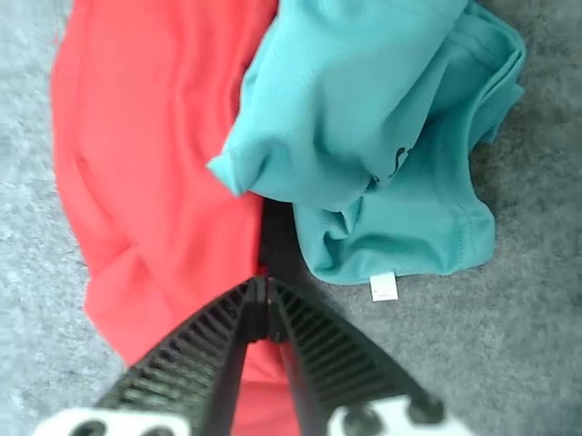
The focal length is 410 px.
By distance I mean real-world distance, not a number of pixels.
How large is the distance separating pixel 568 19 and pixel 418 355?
0.646ft

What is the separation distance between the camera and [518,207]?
0.732 feet

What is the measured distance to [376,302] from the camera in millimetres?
245

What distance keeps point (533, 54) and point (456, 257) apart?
111mm

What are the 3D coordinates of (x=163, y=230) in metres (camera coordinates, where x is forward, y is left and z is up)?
(0.201, 0.062, -0.005)

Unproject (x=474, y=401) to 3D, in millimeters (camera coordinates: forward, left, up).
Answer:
(240, -108, -106)

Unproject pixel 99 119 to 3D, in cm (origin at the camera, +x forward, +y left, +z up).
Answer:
(20.9, 9.7, 5.1)

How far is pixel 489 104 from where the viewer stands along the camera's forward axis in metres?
0.183

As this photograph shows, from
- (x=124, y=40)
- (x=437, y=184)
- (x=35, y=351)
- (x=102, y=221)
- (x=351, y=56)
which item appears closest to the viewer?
(x=351, y=56)

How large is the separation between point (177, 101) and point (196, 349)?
0.136m

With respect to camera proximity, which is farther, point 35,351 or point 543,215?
point 35,351

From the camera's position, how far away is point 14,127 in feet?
0.899

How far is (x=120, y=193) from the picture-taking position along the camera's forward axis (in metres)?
0.207

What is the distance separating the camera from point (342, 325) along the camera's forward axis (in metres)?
0.105

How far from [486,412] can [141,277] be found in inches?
8.46

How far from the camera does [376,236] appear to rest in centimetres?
22.9

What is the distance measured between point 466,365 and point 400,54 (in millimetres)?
188

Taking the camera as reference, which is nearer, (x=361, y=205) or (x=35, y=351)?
(x=361, y=205)

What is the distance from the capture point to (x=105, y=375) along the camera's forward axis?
0.953 ft

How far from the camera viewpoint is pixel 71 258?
28.2 centimetres

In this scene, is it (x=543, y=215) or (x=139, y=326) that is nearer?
(x=543, y=215)

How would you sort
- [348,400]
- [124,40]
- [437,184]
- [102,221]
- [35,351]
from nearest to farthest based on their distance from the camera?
1. [348,400]
2. [437,184]
3. [124,40]
4. [102,221]
5. [35,351]

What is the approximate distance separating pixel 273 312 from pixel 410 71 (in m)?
0.088
